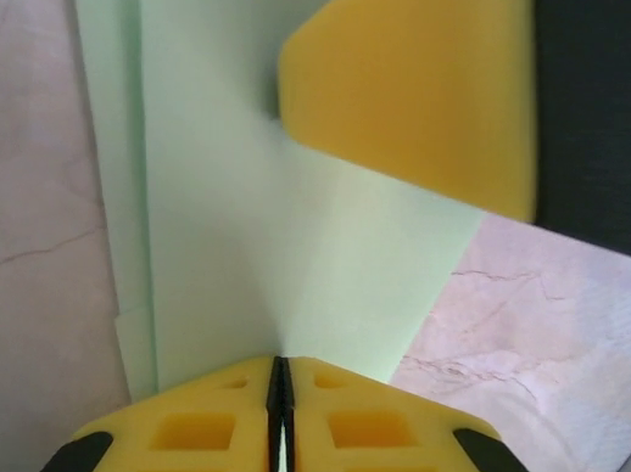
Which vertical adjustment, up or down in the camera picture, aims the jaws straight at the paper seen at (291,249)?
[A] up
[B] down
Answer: A
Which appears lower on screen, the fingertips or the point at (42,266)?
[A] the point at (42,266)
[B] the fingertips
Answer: B
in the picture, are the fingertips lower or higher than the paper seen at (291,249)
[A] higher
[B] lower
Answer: B
